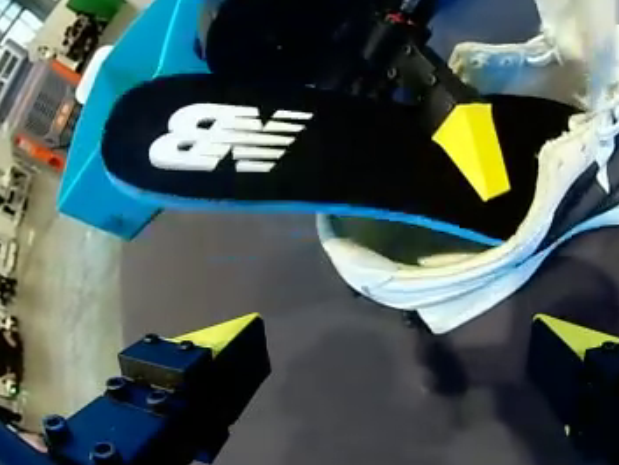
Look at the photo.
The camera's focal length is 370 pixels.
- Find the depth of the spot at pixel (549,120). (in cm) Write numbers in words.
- Fifteen centimetres
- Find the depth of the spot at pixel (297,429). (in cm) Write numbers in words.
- Twenty-nine centimetres
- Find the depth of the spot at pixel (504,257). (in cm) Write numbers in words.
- Fourteen centimetres
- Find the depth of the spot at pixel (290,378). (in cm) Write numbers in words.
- Thirty centimetres
